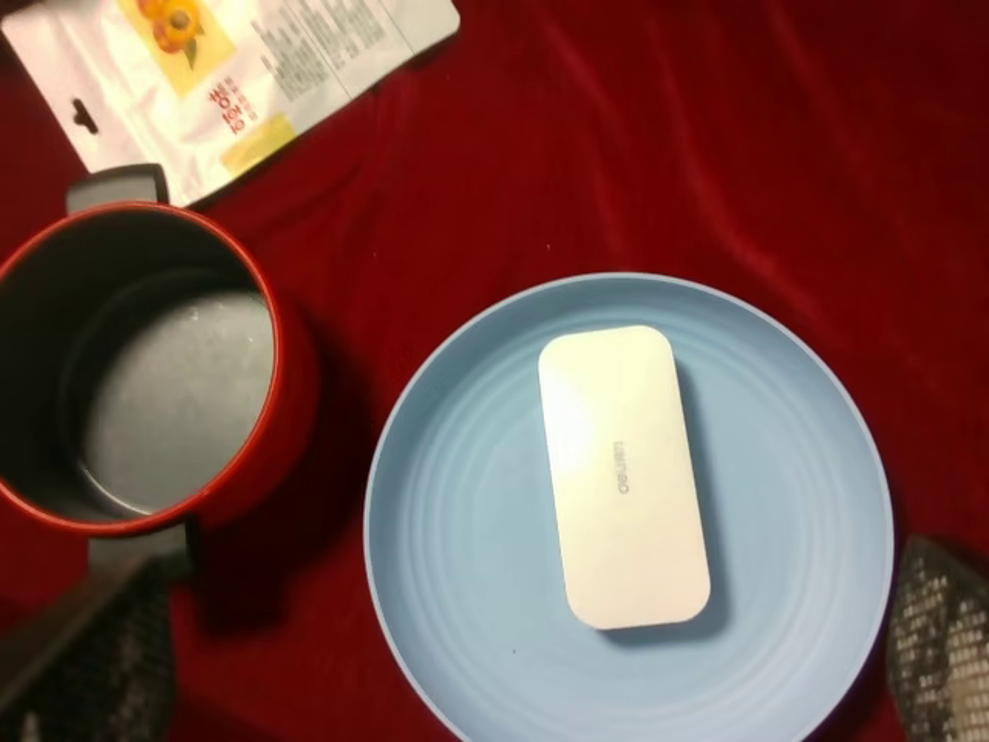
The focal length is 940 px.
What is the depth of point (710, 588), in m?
0.41
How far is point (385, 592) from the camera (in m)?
0.41
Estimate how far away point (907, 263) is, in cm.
44.2
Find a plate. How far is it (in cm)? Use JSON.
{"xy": [486, 637], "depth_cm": 42.3}
